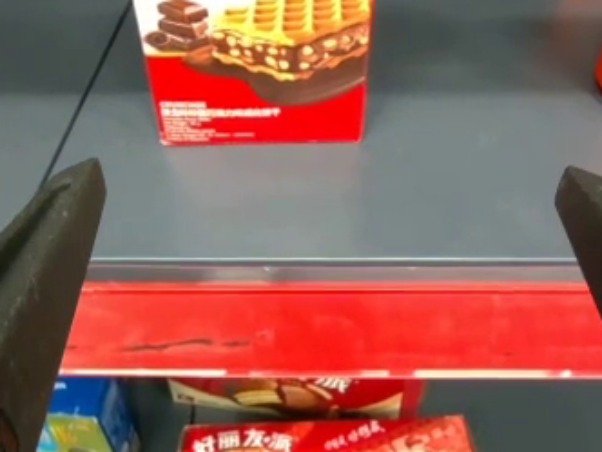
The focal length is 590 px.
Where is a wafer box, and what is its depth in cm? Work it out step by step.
Location: (251, 0)
Opposite edges: (135, 9), (372, 9)
Size in the image = 372 - 135 = 237 px
True size ≈ 10.1 cm
Distance from the camera = focal length × true size / size in the image = 590 × 10.1 / 237 = 25.1 cm
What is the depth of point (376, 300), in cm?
23.1
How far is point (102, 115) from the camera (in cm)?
30.8
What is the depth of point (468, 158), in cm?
28.0
